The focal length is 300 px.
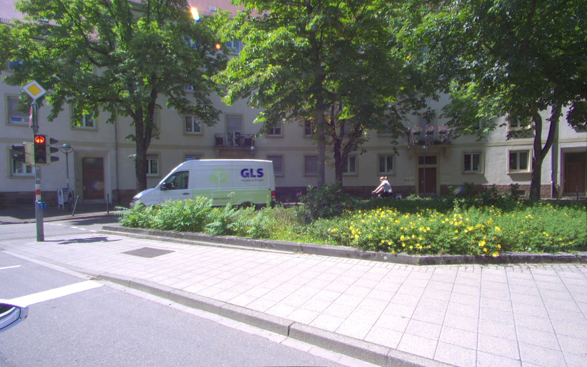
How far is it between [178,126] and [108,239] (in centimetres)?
1498

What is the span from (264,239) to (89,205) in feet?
57.8

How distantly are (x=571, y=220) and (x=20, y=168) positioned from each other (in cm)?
2548

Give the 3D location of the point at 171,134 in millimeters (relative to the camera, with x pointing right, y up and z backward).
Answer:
(-8903, 3824, -21940)

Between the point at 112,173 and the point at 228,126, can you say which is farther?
the point at 228,126

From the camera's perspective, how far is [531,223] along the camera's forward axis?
535cm

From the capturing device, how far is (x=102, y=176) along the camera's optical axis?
20.8 meters

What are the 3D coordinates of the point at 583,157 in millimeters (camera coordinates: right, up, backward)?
(20891, 2175, -21634)

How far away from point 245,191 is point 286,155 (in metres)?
11.9

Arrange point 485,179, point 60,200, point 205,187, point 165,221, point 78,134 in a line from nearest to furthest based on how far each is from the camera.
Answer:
point 165,221 → point 205,187 → point 60,200 → point 78,134 → point 485,179

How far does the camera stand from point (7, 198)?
17.7 m

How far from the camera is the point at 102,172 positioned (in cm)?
2081

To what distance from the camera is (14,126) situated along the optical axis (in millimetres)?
17822

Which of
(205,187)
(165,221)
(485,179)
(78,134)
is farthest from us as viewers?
(485,179)

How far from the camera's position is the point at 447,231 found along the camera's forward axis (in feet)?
17.0

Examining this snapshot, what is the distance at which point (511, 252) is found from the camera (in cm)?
492

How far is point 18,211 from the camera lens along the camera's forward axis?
16653 mm

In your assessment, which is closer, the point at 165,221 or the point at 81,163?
the point at 165,221

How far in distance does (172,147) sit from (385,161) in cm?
1656

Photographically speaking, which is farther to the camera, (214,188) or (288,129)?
(288,129)

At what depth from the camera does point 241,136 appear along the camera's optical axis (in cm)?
2275

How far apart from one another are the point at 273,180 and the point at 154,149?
12.8 metres

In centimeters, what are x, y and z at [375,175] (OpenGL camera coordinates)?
(661, 108, -2425)
